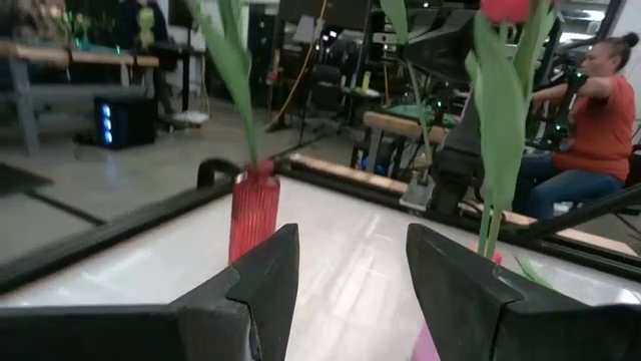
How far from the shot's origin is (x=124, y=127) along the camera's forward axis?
302.0 cm

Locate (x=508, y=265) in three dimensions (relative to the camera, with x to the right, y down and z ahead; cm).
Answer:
(28.1, 12.4, 49.2)

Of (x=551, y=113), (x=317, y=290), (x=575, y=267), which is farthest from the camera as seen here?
(x=551, y=113)

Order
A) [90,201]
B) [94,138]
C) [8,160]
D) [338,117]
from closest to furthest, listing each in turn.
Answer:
1. [90,201]
2. [8,160]
3. [94,138]
4. [338,117]

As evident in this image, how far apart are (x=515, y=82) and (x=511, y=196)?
6.8 cm

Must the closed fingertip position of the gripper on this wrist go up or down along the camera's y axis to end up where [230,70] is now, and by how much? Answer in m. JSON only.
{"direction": "up", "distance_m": 0.118}

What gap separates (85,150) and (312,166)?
10.073 feet

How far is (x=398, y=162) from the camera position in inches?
107.84

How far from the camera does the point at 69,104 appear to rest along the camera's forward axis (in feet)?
9.157

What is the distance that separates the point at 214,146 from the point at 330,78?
1.723 meters

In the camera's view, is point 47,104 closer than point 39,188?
No

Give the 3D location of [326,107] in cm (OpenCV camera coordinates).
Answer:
(2.9, -103.0, 441.2)

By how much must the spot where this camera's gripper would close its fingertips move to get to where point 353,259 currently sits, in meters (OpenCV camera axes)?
(0.030, 0.085, 0.337)

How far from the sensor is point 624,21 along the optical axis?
3.859 m

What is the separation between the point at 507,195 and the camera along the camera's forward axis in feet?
0.606

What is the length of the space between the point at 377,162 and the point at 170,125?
2750 millimetres

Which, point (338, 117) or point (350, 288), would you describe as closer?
point (350, 288)

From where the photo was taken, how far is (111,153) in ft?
9.680

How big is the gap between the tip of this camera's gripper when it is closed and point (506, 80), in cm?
10.7

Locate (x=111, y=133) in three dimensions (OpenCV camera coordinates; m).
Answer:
(-1.965, -0.461, 2.977)

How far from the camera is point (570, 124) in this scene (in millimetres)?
1763

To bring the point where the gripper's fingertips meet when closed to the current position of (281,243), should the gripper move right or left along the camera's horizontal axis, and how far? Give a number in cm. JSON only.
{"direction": "left", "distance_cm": 2.2}

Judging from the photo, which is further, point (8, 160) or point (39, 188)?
point (8, 160)

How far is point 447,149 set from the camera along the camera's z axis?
569 mm

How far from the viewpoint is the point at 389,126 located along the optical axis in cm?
185.1

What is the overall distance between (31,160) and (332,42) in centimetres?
352.5

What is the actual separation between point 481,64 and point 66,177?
9.705ft
